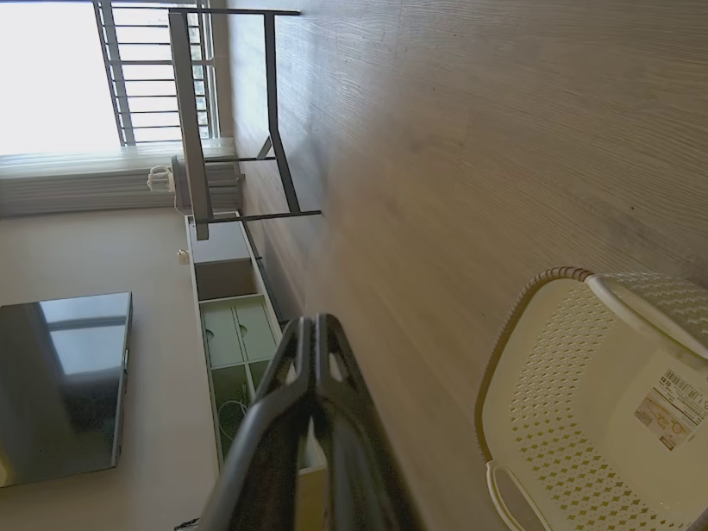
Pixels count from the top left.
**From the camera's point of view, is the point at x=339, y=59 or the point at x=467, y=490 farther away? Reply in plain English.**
Depth comparison of the point at x=467, y=490 and the point at x=339, y=59: the farther is the point at x=339, y=59.

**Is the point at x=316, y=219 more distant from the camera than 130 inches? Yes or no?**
No

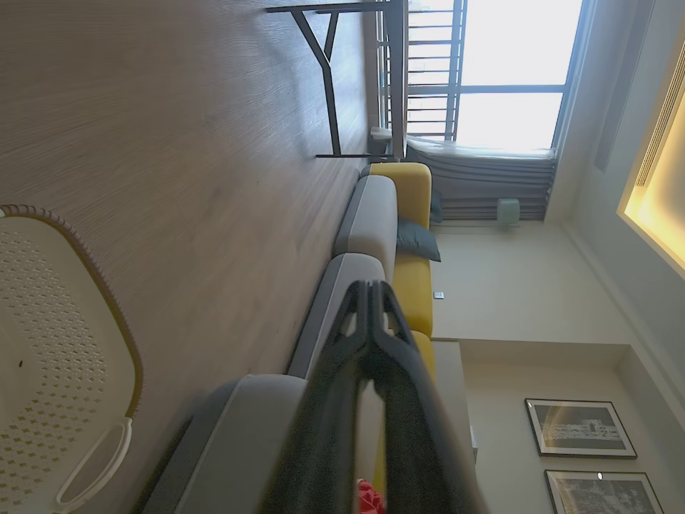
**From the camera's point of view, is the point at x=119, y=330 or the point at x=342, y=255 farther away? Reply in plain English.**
Depth comparison of the point at x=342, y=255 and the point at x=119, y=330: the farther is the point at x=342, y=255.

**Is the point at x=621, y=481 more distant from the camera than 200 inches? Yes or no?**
No

